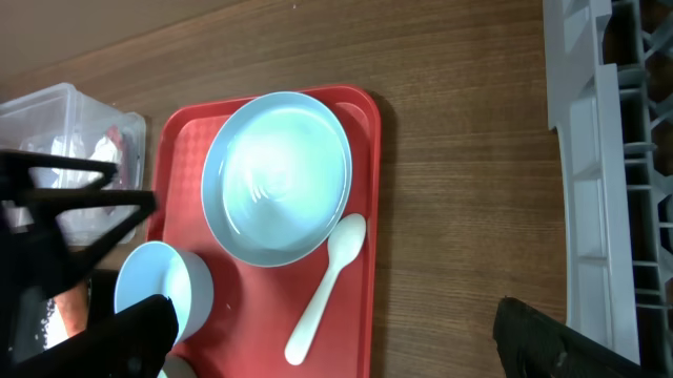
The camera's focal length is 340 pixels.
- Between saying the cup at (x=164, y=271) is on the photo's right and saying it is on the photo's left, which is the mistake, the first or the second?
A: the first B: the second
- A: the first
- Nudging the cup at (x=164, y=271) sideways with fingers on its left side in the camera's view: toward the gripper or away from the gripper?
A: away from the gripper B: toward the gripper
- B: toward the gripper
